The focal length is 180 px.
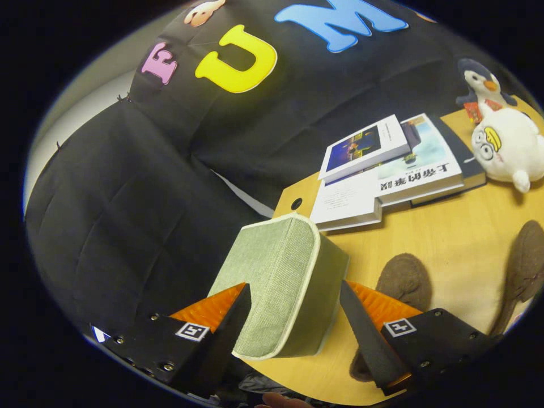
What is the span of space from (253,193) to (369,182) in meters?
0.708

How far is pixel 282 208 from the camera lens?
2.420 feet

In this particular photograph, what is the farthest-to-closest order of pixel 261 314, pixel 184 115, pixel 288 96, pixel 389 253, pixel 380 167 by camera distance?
pixel 184 115, pixel 288 96, pixel 380 167, pixel 389 253, pixel 261 314

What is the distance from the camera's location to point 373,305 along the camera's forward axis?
8.4 centimetres

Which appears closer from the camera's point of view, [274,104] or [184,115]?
[274,104]

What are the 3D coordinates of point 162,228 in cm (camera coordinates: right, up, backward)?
(-51.3, -12.4, -73.4)

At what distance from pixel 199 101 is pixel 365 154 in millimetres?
672

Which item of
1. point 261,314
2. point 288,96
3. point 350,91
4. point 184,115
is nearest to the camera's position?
point 261,314

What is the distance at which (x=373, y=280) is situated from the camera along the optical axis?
0.255m

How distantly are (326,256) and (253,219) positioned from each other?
0.749 metres

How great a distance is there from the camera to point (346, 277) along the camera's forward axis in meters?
0.307

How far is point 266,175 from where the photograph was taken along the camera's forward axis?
2.717 feet

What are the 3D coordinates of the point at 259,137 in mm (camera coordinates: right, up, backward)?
(-56, 295, -672)

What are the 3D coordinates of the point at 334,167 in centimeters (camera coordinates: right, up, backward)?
(14.7, 10.2, -41.3)

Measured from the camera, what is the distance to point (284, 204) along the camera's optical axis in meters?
0.747

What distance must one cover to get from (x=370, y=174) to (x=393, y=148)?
81 millimetres

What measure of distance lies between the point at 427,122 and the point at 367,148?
0.180 m

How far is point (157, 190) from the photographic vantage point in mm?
761

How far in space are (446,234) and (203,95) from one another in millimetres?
875

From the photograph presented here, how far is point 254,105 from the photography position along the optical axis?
0.557 meters

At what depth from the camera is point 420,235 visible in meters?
0.234

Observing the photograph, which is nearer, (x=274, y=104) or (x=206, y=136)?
(x=274, y=104)

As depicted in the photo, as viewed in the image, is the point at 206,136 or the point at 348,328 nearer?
the point at 348,328
